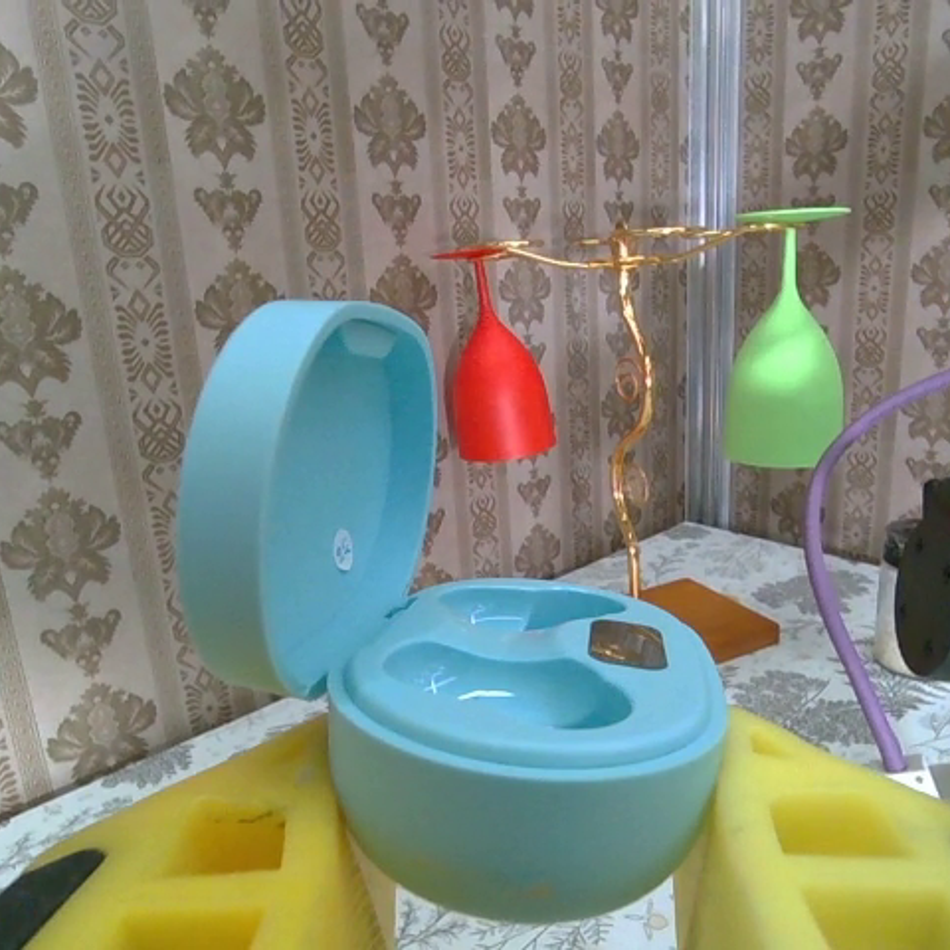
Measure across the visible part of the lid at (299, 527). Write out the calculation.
Physical size ≈ 4.1 cm
Opposite edges: (276, 691), (332, 301)
Apparent size = √((332 − 276)² + (691 − 301)²) = 394 px
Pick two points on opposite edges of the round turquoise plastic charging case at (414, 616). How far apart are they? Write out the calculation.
Physical size ≈ 6.4 cm
Opposite edges: (206, 384), (656, 884)
Apparent size = √((656 − 206)² + (884 − 384)²) = 673 px
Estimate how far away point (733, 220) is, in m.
0.887
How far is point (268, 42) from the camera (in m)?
0.533
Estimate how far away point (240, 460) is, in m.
0.069
